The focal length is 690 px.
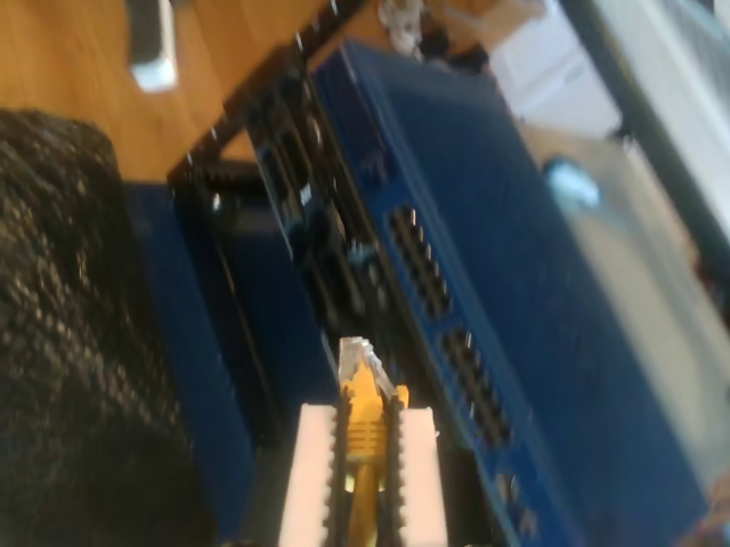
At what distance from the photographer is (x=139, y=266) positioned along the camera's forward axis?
579 mm

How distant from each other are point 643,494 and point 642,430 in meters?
0.061

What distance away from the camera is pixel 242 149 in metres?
0.688

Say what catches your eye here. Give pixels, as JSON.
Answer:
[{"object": "clear plug", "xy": [356, 356]}]

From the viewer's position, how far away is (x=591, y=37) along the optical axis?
446mm

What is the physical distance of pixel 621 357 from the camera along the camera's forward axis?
0.592 meters

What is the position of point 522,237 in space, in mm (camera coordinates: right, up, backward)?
(125, 28, -580)

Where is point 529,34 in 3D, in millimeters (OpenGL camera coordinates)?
(714, 1082, -3196)

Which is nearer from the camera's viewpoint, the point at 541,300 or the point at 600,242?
the point at 541,300

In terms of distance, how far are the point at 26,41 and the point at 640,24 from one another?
5.397 ft

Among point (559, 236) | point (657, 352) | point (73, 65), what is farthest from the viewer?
point (73, 65)

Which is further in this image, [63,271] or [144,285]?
[144,285]

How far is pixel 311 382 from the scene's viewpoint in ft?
1.943

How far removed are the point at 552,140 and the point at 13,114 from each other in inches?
22.68

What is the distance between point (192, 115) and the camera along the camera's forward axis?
198.4 centimetres

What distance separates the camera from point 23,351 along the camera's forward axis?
482mm

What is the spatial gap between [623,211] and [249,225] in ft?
1.615

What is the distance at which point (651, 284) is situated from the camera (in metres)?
0.841
